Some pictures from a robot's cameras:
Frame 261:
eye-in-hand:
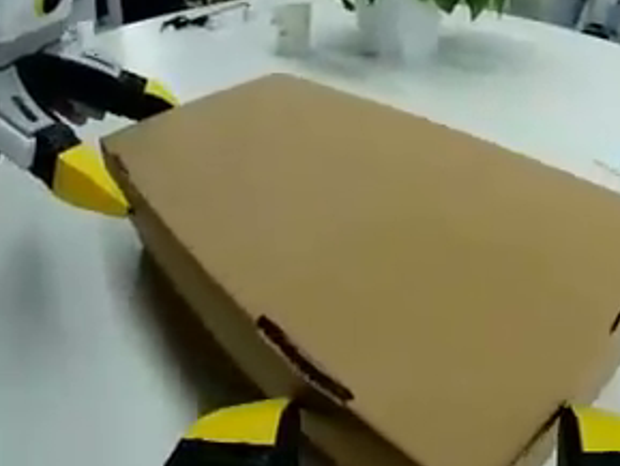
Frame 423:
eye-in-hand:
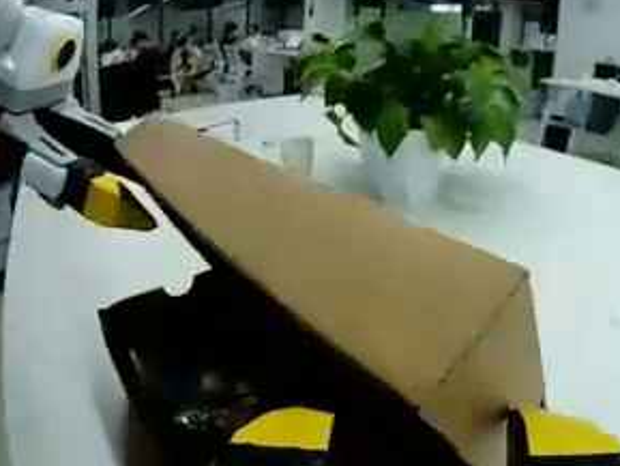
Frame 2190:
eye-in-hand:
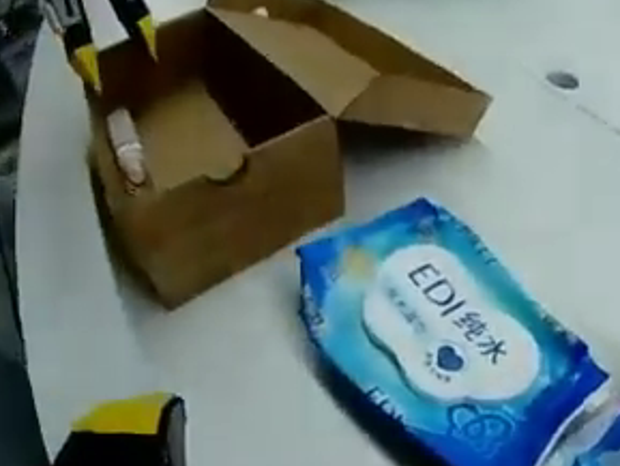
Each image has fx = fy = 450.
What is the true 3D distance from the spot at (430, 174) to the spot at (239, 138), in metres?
About 0.184 m.
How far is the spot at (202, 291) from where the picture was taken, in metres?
About 0.316 m.
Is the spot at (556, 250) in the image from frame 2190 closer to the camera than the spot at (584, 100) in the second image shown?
Yep.
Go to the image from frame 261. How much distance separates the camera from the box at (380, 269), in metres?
About 0.139 m.
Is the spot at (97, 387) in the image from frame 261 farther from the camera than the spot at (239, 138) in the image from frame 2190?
Nope.
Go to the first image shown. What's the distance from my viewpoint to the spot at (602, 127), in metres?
About 0.427 m.
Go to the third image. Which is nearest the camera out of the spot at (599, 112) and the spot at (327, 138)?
The spot at (327, 138).
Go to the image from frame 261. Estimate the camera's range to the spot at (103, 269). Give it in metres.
About 0.316 m.
